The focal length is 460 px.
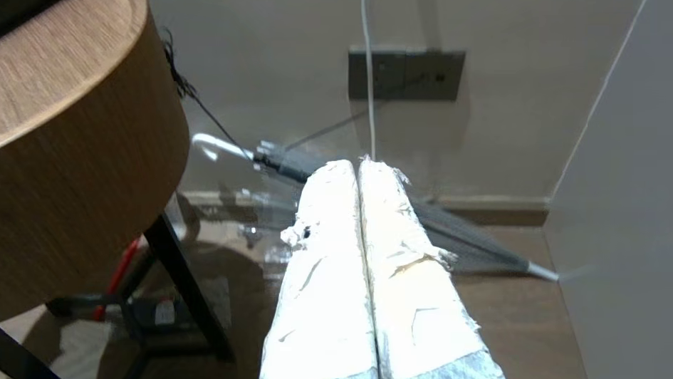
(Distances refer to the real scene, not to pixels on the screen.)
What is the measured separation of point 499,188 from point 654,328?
0.37m

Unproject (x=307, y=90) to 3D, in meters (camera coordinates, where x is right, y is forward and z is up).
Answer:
(-0.048, 0.748, 0.159)

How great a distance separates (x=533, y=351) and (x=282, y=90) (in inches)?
24.12

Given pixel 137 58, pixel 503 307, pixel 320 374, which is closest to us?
pixel 320 374

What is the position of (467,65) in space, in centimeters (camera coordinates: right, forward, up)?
(19.1, 69.3, 18.1)

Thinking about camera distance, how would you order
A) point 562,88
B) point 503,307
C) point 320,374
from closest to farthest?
point 320,374
point 562,88
point 503,307

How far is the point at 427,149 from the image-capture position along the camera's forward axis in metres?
0.83

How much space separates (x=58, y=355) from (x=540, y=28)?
3.106 ft

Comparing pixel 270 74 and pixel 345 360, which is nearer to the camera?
pixel 345 360

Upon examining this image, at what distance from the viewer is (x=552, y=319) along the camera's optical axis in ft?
2.73

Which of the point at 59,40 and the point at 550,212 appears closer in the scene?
the point at 59,40

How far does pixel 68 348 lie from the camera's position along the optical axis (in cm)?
81.0

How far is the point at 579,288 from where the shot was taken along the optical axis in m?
0.79

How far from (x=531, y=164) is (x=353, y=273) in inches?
32.81

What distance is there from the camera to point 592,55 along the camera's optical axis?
66.4 cm

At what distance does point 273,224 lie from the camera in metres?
0.87

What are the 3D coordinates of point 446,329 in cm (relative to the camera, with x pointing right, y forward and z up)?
(1.8, 7.7, -2.3)

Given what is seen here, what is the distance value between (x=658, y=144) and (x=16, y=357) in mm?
778

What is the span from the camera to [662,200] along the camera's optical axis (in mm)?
570

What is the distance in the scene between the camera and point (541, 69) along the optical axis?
0.69 m

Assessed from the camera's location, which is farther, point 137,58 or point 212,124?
point 212,124

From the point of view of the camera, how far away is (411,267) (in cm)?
8.8

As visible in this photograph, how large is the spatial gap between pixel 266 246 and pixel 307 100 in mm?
334
